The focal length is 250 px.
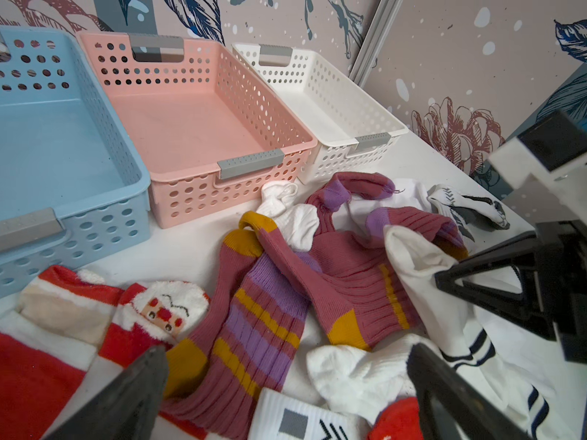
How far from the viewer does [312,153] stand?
350 mm

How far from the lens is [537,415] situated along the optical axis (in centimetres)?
25.9

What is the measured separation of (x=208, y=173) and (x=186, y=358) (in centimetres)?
14.4

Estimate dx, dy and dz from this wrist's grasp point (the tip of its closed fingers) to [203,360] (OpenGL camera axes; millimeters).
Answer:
(-62, -46, -81)

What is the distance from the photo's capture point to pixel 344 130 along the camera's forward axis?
535mm

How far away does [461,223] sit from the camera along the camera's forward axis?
425mm

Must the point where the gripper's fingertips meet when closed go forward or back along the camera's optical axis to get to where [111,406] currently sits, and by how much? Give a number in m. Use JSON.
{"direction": "back", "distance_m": 0.030}

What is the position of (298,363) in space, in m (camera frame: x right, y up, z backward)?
(0.004, -0.125, -0.233)

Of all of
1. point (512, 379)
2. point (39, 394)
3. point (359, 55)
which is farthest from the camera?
point (359, 55)

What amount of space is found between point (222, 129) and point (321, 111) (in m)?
0.253

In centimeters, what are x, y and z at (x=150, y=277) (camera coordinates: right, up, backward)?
(-14.0, -5.2, -23.7)

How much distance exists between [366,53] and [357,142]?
1.786 feet

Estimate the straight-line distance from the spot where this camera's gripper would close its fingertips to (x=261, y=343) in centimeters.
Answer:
13.9

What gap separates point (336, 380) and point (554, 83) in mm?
669

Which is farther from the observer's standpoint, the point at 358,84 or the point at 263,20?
the point at 358,84

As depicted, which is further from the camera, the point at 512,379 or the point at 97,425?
the point at 512,379

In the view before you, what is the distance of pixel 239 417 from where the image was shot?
0.181 m

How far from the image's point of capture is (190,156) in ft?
1.153

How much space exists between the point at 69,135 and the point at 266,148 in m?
0.263

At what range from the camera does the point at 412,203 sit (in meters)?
0.440

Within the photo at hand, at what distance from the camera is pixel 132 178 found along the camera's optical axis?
0.759ft

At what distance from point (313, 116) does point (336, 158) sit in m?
0.204

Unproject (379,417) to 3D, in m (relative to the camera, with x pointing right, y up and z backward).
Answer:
(0.071, -0.154, -0.212)

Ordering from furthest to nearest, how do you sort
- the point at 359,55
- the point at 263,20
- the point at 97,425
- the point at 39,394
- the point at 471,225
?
the point at 359,55 > the point at 263,20 > the point at 471,225 > the point at 39,394 > the point at 97,425

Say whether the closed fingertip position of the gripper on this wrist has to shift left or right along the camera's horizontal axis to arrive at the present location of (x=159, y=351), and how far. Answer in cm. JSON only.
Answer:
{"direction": "left", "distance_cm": 4.6}

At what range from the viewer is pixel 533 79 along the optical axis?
516mm

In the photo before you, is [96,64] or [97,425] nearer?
[97,425]
